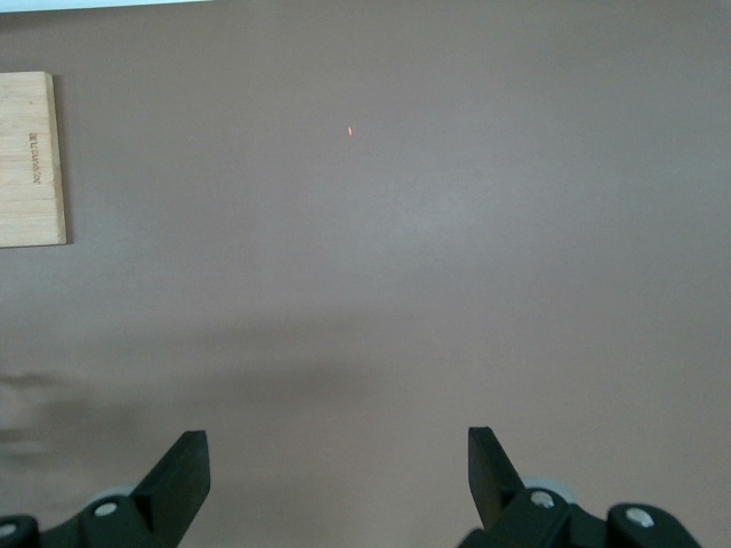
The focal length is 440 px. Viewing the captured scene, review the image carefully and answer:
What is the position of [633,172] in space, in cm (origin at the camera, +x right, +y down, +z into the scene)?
(37.6, -14.6, 62.2)

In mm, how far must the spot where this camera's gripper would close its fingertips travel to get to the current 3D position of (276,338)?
484

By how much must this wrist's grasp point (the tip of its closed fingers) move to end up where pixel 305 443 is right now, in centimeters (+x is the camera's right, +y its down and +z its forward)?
(-8.0, 18.2, 47.0)

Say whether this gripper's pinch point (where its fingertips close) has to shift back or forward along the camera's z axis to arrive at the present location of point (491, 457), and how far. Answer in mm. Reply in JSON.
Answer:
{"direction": "back", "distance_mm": 38}

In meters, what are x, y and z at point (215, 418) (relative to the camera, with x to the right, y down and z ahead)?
(-0.221, 0.206, 0.635)

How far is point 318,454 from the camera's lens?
2.081 feet

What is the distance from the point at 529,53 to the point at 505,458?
2.114 feet

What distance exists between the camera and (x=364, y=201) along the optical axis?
0.627 meters

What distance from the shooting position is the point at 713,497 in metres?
0.631

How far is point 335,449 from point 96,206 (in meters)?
0.491

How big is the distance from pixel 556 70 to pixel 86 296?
29.38 inches

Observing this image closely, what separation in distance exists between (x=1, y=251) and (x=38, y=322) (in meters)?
0.114

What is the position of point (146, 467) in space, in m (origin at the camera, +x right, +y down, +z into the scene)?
(-0.322, 0.279, 0.637)

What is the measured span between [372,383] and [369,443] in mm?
88

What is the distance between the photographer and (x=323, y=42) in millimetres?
623

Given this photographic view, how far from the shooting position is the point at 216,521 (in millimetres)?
638

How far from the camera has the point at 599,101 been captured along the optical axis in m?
0.620

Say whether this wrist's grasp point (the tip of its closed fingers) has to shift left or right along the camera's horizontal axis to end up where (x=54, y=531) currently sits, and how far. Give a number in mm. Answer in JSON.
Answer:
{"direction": "left", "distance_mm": 64}

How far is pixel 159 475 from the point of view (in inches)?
4.73

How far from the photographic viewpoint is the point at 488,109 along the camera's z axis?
62.2cm

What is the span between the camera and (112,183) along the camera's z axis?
630mm

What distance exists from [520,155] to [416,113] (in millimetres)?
159
